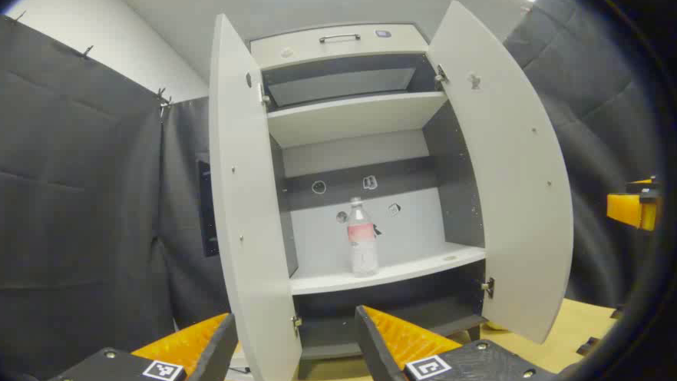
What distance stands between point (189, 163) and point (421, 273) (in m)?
1.162

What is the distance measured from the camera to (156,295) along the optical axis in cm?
76.2

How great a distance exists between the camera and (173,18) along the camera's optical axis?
1423 millimetres

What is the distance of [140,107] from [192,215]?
799 millimetres

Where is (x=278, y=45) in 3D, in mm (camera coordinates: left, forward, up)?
(152, 591, 486)

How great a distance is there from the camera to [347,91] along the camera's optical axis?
0.808m

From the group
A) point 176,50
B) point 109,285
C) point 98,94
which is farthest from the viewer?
point 176,50

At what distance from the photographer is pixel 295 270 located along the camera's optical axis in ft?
2.345

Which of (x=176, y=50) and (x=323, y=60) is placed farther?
(x=176, y=50)

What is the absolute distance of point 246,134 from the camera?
1.253 feet

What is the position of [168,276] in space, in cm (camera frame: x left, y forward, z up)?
(77.9, 88.8, -47.3)

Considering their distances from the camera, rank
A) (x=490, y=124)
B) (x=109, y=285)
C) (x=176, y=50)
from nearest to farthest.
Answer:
(x=490, y=124), (x=109, y=285), (x=176, y=50)

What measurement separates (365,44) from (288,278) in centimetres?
73.4

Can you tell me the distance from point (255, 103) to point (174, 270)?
38.64 inches

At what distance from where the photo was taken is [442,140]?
724mm

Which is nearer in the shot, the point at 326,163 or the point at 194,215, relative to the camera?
the point at 326,163

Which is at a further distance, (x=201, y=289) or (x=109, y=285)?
(x=201, y=289)

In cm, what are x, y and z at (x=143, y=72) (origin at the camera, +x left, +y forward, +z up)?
(151.4, 130.4, 113.0)

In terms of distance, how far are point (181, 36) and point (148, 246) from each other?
8.415 ft

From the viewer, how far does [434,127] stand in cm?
75.9

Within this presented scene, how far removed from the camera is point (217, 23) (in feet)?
0.992

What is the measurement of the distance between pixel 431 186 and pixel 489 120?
0.435 metres

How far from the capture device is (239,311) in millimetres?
238
